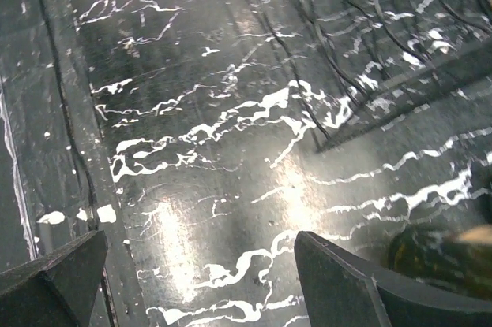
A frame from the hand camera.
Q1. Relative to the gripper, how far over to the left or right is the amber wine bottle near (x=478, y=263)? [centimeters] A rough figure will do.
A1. About 16 cm to the right, I think.

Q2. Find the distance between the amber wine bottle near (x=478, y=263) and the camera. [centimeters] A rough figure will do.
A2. The camera is 20 cm from the amber wine bottle near (x=478, y=263).

